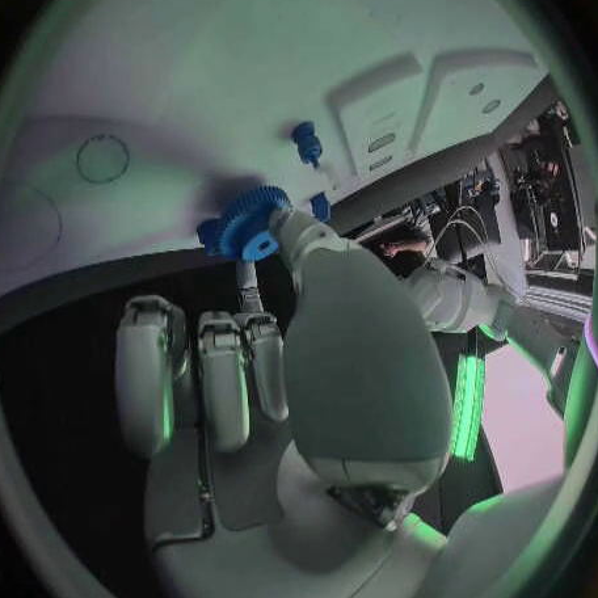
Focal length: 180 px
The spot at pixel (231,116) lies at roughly 6.0 centimetres from the camera.
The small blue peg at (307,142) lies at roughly 8.6 centimetres from the camera.
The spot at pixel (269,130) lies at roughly 7.9 centimetres from the camera.
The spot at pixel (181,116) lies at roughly 4.7 centimetres from the camera.
